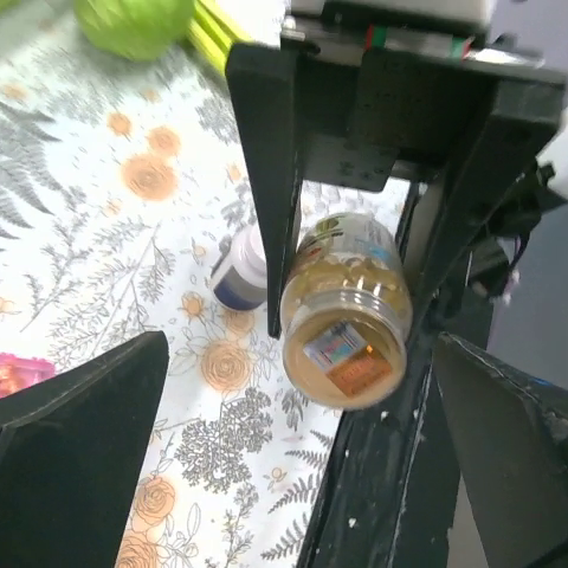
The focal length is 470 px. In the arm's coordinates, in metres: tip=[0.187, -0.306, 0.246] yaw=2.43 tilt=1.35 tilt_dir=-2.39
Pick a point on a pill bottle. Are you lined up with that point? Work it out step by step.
Pill bottle: pixel (344, 302)
Where the gripper would land if it went straight down: (301, 344)
Gap right in the image ≈ 0.009 m
Gap up in the image ≈ 0.010 m
Image right, in the arm's axes = (cos(yaw), sin(yaw)) = (cos(2.43), sin(2.43)) = (-0.757, 0.653)
Image up, in the arm's axes = (-sin(yaw), cos(yaw)) = (-0.653, -0.757)
Move = gap right × image right + gap up × image up = 0.009 × (-0.757, 0.653) + 0.010 × (-0.653, -0.757) = (-0.013, -0.002) m
Goal = tip + move = (0.187, -0.306) + (-0.013, -0.002) = (0.174, -0.308) m
Distance to move = √((-0.013)² + (-0.002)²) = 0.013 m
Lined up (within 0.02 m)? 0.013 < 0.02, so yes
